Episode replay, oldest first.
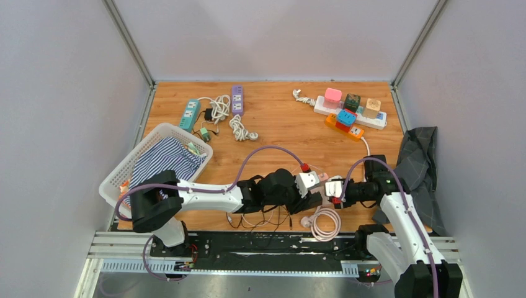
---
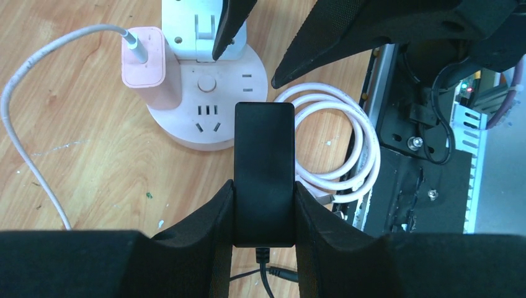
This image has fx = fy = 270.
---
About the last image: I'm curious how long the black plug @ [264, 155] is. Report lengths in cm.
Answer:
6.9 centimetres
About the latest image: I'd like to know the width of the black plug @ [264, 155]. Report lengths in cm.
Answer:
2.9 centimetres
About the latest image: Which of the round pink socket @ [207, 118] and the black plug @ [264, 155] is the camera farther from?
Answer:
the round pink socket
